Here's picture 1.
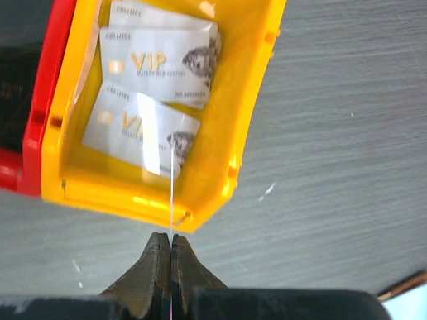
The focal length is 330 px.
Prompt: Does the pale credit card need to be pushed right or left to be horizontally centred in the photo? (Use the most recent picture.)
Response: right

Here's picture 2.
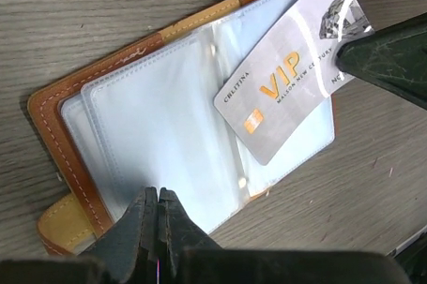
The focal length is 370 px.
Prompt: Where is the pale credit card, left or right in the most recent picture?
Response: right

